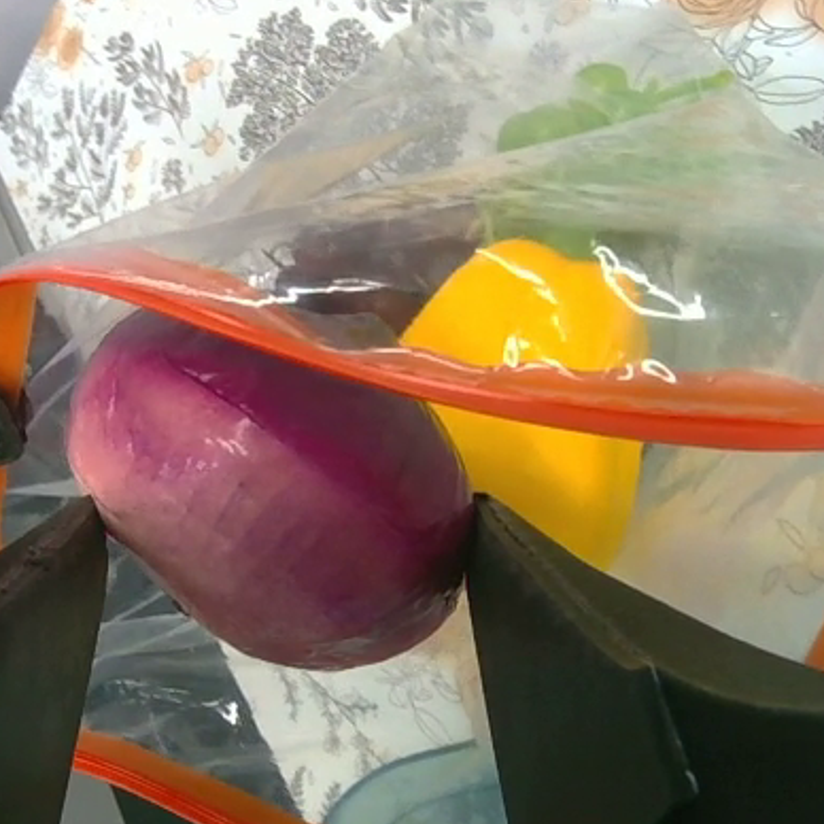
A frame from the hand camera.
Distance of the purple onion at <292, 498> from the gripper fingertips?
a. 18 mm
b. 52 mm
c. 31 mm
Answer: c
